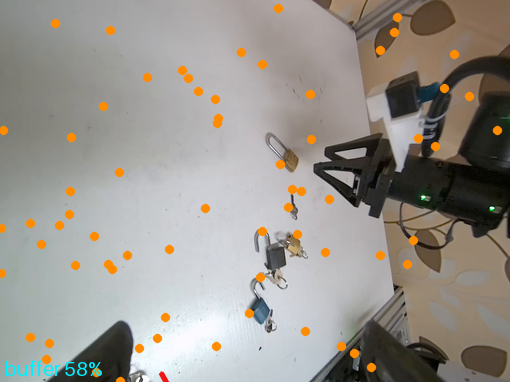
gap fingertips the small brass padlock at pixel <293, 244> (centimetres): 30.1
